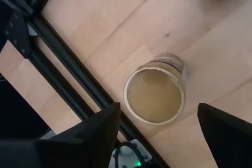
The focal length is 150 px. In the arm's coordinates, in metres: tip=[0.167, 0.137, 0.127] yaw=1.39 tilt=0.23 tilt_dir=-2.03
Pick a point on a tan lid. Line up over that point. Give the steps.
Tan lid: at (155, 93)
Where the gripper would land: (164, 96)
Error right in the picture ≈ -0.008 m
Error up in the picture ≈ 0.002 m
Picture right, in the arm's axes = (cos(yaw), sin(yaw)) = (cos(1.39), sin(1.39)) = (0.180, 0.984)
Picture up, in the arm's axes = (-sin(yaw), cos(yaw)) = (-0.984, 0.180)
Move = error right · picture right + error up · picture up = -0.008 · (0.180, 0.984) + 0.002 · (-0.984, 0.180) = (-0.003, -0.008) m
Goal = tip + move = (0.167, 0.137) + (-0.003, -0.008) = (0.164, 0.129) m
Distance to move = √((-0.003)² + (-0.008)²) = 0.009 m
Lined up before the move (within 0.02 m)? 0.009 < 0.02, so yes
